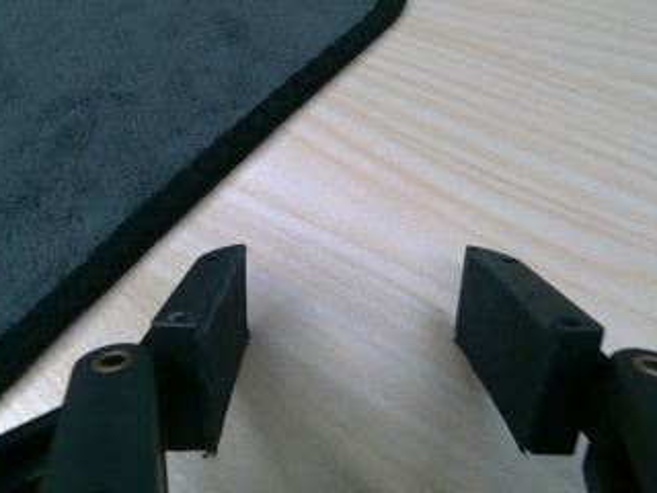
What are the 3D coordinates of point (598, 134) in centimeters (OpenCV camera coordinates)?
(8.8, -3.7, 14.9)

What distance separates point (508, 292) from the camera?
3.04 inches

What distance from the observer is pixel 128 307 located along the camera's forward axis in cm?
11.2

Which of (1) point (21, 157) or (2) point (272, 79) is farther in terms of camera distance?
(2) point (272, 79)

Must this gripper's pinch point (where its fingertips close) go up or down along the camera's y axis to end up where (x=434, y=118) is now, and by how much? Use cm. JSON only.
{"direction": "up", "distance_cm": 5.0}

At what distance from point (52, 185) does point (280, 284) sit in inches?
3.04

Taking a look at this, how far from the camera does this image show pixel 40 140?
13.9 centimetres

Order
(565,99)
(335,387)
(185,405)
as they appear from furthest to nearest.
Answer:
(565,99), (335,387), (185,405)

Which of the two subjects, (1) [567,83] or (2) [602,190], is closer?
(2) [602,190]

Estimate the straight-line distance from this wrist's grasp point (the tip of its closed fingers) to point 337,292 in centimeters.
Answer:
0.7

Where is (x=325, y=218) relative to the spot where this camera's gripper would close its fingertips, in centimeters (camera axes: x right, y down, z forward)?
(-0.5, -1.4, 1.6)

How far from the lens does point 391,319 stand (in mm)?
113

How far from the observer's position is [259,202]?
0.131 meters

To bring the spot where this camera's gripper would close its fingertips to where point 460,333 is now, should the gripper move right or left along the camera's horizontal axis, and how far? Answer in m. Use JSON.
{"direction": "right", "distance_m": 0.028}

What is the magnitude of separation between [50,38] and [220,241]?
0.390ft

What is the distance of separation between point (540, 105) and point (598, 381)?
0.117 meters

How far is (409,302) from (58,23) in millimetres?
175

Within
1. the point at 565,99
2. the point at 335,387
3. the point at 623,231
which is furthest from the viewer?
the point at 565,99

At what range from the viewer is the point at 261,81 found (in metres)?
0.158

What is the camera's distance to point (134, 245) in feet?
0.401

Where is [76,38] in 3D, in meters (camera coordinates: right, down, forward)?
(-0.098, -0.081, 0.168)

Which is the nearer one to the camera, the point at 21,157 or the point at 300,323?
the point at 300,323

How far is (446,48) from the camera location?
0.172 meters

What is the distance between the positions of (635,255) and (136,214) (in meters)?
0.140

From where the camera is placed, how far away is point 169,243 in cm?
12.3

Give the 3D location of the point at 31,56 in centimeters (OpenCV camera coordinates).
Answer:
(-11.1, -7.1, 16.0)
